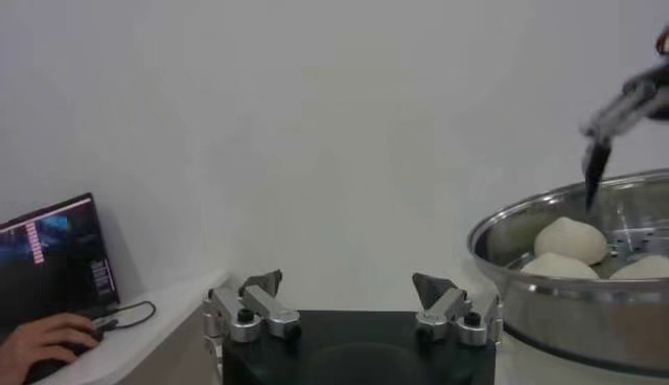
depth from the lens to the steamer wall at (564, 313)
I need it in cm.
26.6 centimetres

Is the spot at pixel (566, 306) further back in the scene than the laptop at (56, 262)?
no

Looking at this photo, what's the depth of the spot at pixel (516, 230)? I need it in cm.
46.7 centimetres

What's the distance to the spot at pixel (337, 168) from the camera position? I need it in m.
0.685 metres

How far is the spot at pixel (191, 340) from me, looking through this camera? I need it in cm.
76.8 centimetres

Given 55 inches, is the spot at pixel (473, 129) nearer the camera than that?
yes

